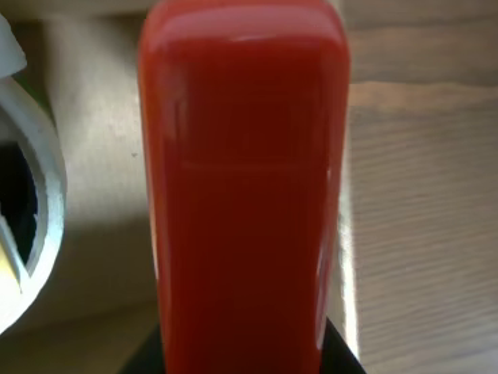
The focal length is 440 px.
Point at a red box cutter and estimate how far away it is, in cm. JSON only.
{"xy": [242, 49], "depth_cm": 4.7}
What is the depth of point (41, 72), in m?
0.176
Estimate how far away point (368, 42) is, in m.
0.221
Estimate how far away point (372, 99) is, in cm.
22.8
